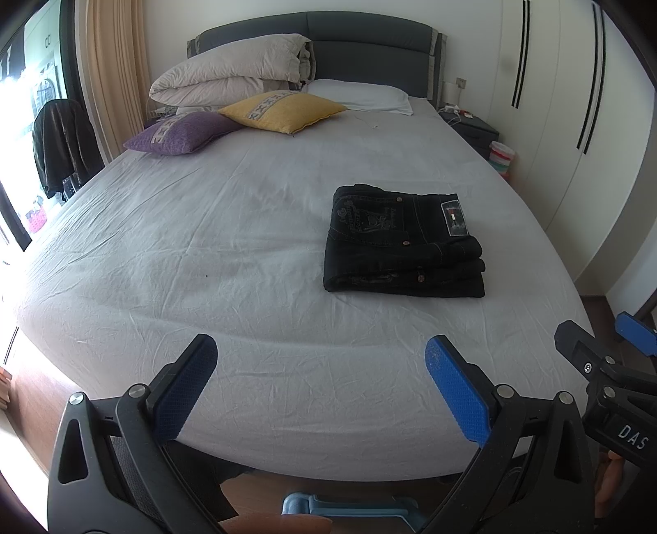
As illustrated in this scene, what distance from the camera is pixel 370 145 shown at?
2.397 ft

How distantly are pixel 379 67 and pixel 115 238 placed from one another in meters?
1.86

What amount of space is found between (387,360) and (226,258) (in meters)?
0.28

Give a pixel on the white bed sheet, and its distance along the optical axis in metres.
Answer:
(205, 230), 0.434 metres

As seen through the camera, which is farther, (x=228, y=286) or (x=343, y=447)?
(x=228, y=286)

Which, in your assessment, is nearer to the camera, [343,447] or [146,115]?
[343,447]

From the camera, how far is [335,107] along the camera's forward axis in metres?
0.96

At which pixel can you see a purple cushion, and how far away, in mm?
(181, 132), 725 mm

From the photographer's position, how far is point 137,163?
0.77 metres

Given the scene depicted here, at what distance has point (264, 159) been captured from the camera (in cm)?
65.1

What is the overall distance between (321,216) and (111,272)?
424 millimetres

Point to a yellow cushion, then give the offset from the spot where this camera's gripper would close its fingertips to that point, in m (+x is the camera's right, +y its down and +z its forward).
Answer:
(283, 109), offset (-0.140, -0.617, 0.679)

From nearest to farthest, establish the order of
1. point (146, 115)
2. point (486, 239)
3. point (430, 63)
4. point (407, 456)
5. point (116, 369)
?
point (407, 456) → point (116, 369) → point (486, 239) → point (430, 63) → point (146, 115)

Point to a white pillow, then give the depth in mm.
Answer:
(361,95), 1264 mm

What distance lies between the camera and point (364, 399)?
9.15 inches

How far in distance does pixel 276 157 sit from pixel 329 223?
34.8 centimetres

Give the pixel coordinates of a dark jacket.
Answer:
(62, 144)

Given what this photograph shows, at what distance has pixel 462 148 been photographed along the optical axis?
0.81 meters

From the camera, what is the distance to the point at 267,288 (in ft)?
1.11

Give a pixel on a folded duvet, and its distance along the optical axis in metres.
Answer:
(230, 78), 1.118 metres

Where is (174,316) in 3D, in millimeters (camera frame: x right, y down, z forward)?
(-201, 70, 301)

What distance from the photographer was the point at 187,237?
16.54 inches

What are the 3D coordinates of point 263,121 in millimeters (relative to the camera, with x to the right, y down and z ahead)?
(-216, -536, 817)
